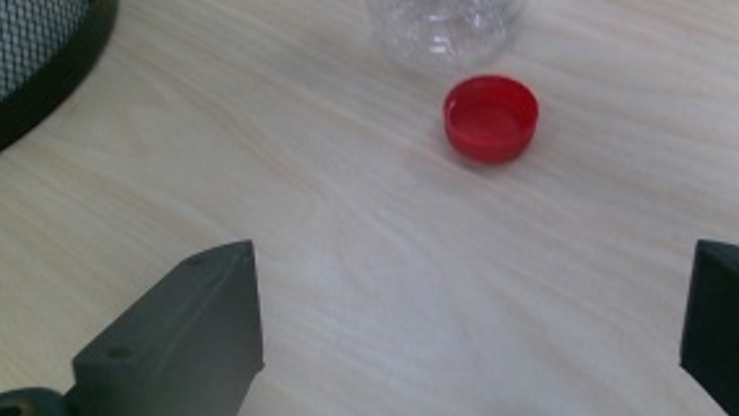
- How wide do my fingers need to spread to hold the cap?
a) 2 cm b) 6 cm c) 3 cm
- c
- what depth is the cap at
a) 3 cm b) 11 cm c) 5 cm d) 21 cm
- d
